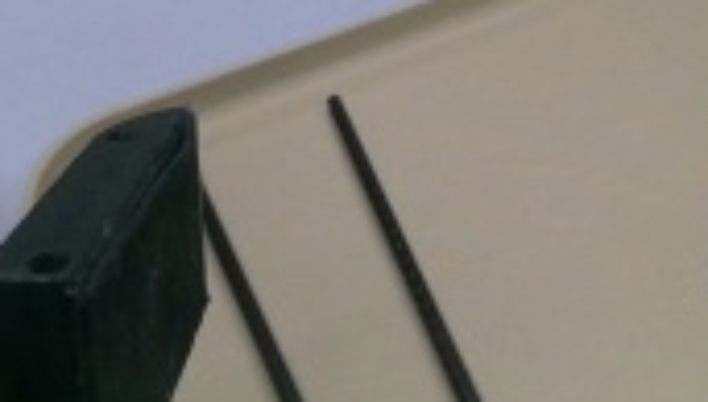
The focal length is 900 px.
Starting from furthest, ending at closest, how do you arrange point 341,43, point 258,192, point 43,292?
point 341,43 → point 258,192 → point 43,292

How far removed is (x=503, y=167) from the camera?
26.7 centimetres

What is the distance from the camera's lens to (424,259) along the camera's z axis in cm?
24.5

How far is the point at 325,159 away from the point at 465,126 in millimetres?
46

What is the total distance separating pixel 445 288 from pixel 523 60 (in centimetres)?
9.6

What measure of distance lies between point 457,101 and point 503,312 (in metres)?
0.08

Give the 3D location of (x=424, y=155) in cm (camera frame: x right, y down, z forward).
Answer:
(2.1, -1.4, 26.9)

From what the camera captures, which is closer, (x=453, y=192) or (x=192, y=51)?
(x=453, y=192)

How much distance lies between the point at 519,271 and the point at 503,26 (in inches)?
3.96

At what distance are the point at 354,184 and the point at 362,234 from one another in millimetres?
18

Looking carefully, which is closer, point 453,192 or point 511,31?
point 453,192

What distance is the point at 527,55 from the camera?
29.8 centimetres

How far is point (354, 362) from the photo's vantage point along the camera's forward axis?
225 mm

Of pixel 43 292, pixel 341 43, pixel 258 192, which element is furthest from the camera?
pixel 341 43

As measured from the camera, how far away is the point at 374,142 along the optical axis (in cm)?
27.1

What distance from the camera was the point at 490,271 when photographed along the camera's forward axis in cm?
24.4

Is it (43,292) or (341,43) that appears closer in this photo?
(43,292)

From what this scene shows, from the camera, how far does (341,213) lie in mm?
253

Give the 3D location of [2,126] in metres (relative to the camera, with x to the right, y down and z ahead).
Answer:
(-0.106, -0.023, 0.270)

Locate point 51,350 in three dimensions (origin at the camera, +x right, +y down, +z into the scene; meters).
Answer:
(-0.023, 0.011, 0.070)

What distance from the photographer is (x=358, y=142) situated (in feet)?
0.88

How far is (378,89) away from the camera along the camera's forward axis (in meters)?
0.28

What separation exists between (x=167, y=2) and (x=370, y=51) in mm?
76
